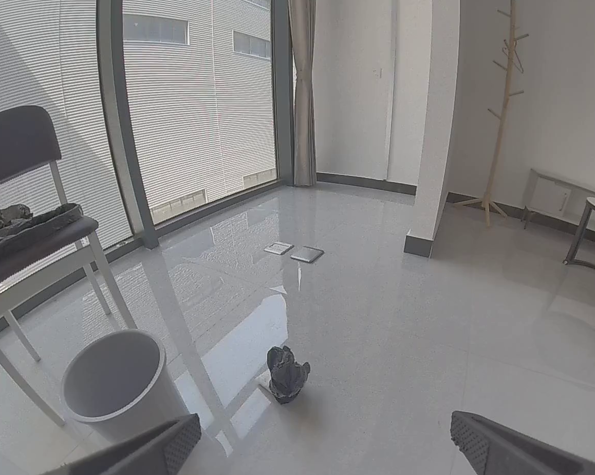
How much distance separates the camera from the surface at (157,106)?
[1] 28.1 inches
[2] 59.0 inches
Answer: 2
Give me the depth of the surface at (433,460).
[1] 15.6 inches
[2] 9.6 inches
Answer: 1
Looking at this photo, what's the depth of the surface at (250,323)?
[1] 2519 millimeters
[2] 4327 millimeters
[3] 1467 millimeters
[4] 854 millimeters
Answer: 4
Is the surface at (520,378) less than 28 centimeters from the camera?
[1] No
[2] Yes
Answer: 1
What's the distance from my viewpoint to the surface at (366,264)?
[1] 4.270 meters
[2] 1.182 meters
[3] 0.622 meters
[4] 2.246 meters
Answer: 2
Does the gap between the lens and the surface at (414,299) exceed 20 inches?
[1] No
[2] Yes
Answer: 2
